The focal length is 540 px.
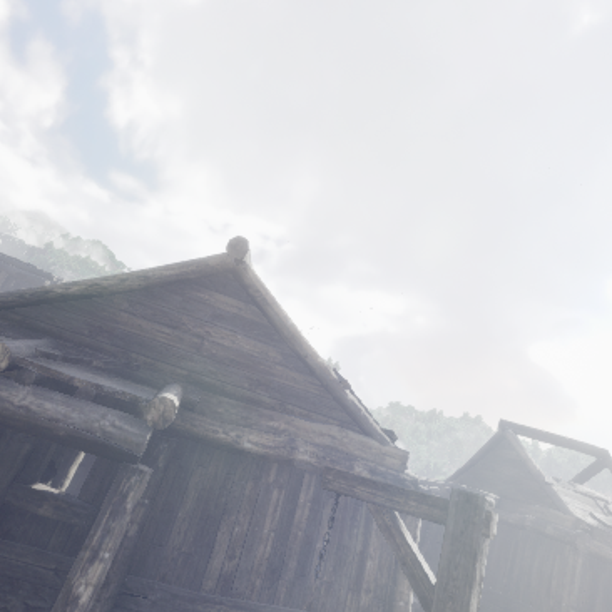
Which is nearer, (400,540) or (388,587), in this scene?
(400,540)

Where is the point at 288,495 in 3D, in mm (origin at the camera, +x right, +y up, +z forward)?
(-212, -3248, 10223)

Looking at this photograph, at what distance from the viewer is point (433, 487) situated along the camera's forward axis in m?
22.7

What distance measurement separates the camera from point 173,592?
31.4 ft

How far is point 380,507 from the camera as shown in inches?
192

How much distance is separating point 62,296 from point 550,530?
16350 millimetres

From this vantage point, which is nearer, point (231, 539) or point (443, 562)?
point (443, 562)

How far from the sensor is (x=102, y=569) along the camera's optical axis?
755 centimetres

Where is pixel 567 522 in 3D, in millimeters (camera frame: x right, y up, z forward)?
(8510, -6852, 17591)

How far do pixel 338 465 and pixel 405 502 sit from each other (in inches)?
228

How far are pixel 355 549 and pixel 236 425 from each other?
9.84 feet

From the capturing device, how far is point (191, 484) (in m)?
10.0

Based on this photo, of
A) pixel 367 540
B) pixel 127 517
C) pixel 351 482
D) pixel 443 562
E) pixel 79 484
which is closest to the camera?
pixel 443 562

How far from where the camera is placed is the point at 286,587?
390 inches

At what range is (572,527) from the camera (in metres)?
17.3

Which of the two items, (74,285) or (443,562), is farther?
(74,285)

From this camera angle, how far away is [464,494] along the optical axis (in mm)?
4467

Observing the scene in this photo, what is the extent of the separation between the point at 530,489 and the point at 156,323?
618 inches

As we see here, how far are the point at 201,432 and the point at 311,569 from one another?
9.78 ft

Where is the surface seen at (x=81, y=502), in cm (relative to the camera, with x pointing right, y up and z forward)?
(-343, -297, 958)

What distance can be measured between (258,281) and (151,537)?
4.51 m

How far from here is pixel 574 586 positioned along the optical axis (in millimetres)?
16401

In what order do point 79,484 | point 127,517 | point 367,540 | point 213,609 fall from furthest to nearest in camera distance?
point 79,484, point 367,540, point 213,609, point 127,517
